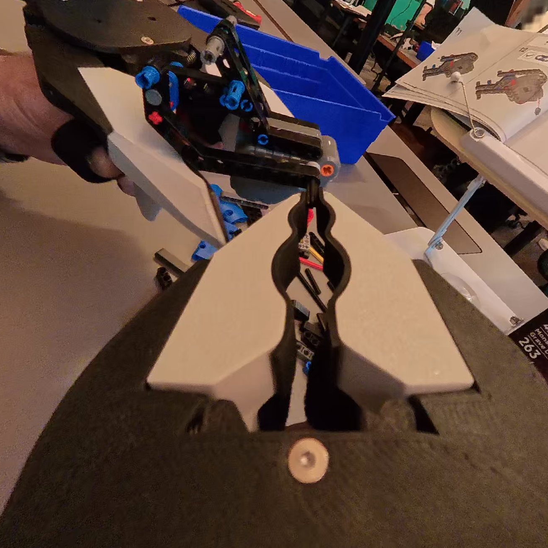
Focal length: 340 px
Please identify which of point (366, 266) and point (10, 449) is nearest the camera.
point (366, 266)

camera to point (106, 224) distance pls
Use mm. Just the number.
307

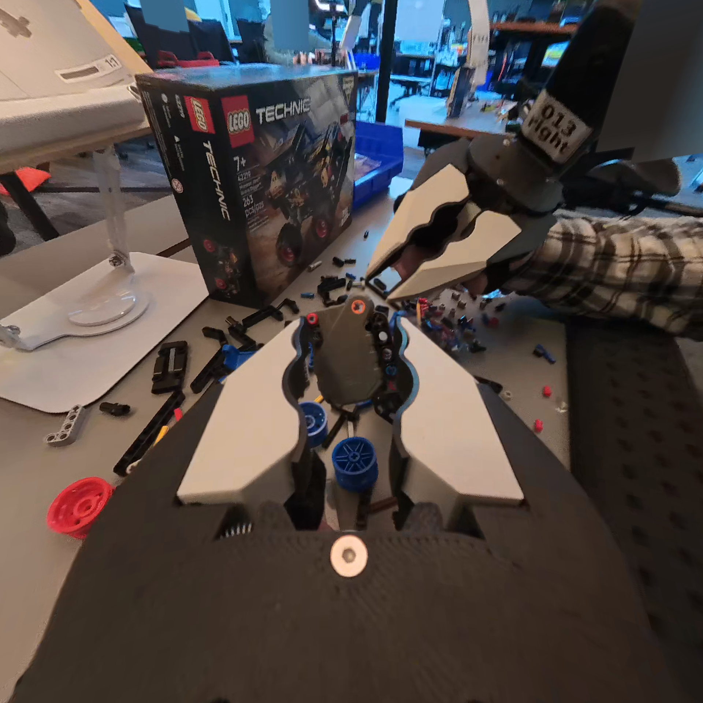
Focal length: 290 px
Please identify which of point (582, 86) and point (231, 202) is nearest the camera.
point (582, 86)

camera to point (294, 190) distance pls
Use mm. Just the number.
316

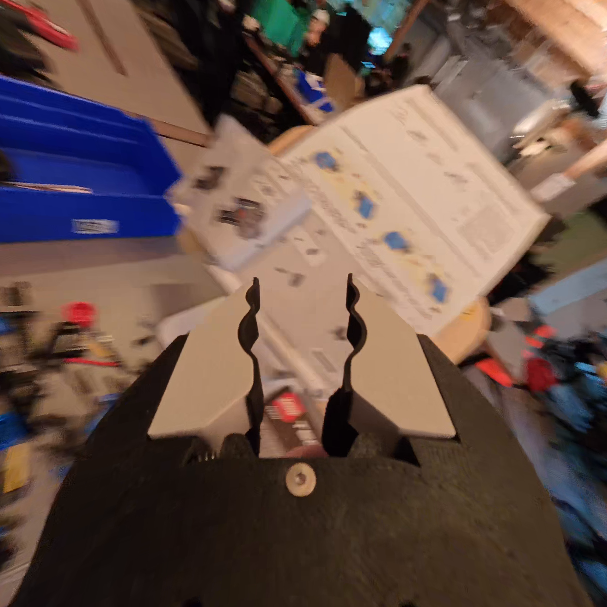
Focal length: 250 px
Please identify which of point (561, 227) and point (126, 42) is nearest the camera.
point (126, 42)

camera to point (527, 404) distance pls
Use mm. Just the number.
2922

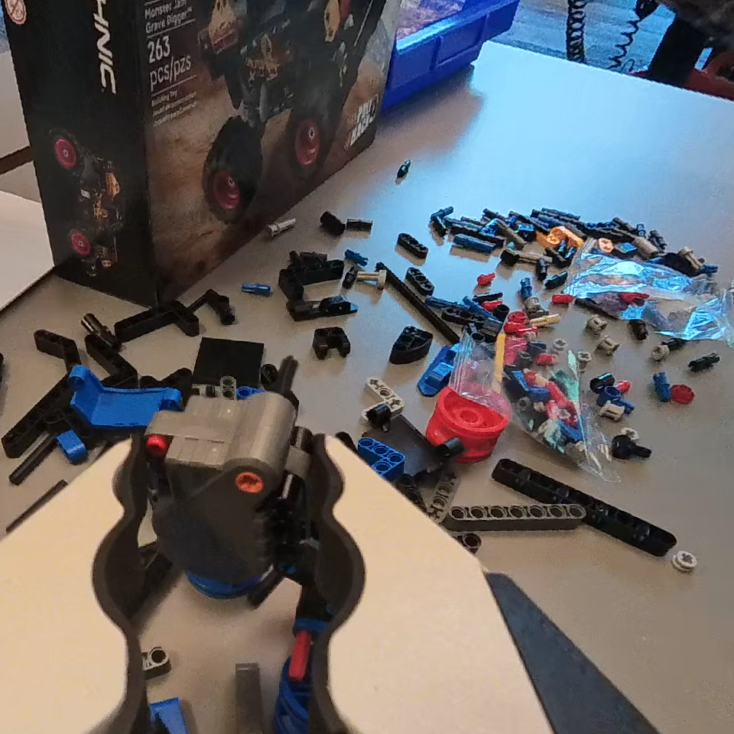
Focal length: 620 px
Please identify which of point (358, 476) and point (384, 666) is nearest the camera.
point (384, 666)

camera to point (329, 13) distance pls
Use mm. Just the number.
384

